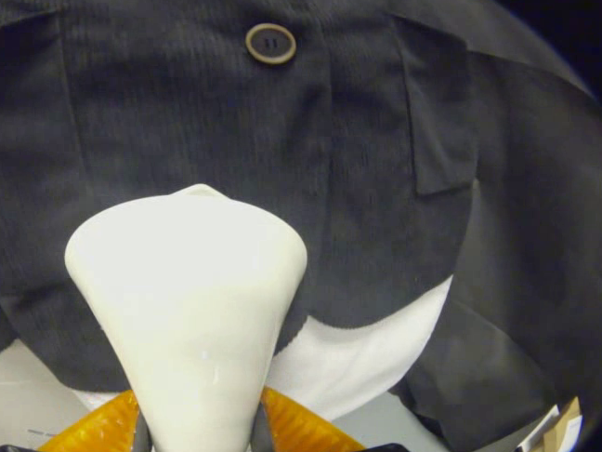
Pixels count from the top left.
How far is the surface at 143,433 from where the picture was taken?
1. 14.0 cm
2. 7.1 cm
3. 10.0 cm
2.
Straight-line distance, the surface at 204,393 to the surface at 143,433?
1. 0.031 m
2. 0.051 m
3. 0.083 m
1.
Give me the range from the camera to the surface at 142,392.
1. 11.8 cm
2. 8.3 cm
2.
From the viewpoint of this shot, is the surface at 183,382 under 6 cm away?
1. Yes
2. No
2.
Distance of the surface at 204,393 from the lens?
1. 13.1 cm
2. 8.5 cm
2.
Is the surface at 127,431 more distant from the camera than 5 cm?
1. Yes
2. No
1.
